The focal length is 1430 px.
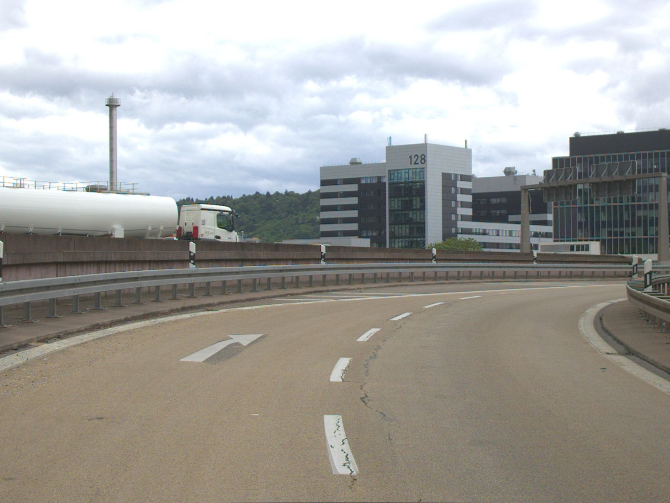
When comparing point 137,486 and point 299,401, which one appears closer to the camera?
point 137,486

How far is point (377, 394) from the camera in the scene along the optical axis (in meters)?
14.4

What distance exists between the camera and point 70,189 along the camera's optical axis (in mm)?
66134

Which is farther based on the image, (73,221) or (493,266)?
(73,221)

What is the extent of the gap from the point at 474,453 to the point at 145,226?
189 ft

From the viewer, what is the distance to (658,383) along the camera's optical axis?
54.6 feet

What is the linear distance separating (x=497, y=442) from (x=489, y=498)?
2.46 meters

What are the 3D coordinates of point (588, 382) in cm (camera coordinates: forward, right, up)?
(1651, 292, -150)

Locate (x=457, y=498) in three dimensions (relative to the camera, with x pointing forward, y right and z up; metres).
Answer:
(8.63, 0.74, -1.47)

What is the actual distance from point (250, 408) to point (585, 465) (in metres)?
3.67

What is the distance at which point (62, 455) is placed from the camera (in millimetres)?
9755

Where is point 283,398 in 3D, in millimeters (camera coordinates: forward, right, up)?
(13681, -493, -1389)

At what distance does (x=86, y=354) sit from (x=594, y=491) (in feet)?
30.5

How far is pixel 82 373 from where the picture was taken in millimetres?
15073

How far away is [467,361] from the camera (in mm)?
18603

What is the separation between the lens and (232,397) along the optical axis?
44.3 feet

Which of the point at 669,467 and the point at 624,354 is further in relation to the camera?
the point at 624,354

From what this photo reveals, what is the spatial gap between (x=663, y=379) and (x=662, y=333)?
22.9ft

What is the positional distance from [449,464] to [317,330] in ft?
43.5

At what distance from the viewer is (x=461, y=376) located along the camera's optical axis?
654 inches

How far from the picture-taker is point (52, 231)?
213 feet

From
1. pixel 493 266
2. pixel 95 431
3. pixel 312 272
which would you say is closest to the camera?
pixel 95 431

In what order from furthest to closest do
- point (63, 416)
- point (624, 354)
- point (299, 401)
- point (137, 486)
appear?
point (624, 354), point (299, 401), point (63, 416), point (137, 486)
